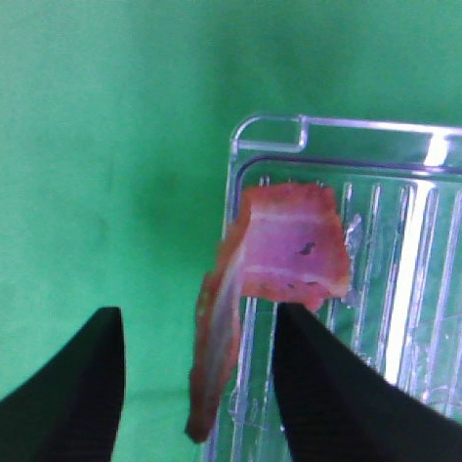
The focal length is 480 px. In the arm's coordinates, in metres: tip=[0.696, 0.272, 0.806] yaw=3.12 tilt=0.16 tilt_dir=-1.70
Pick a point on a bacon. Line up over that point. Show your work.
Bacon: pixel (281, 253)
Where the gripper would land: (196, 339)
Offset right in the picture ≈ 0.036 m
Offset up in the picture ≈ 0.002 m
Picture right, in the arm's axes = (cos(yaw), sin(yaw)) = (cos(3.12), sin(3.12)) = (-1.000, 0.022)
Picture up, in the arm's axes = (-sin(yaw), cos(yaw)) = (-0.022, -1.000)
Move = offset right × picture right + offset up × picture up = 0.036 × (-1.000, 0.022) + 0.002 × (-0.022, -1.000) = (-0.036, -0.001) m
New position = tip + move = (0.696, 0.272) + (-0.036, -0.001) = (0.660, 0.271) m
Length of the move = √((-0.036)² + (-0.001)²) = 0.036 m
Lined up already (within 0.02 m)? 0.036 ≥ 0.02, so no
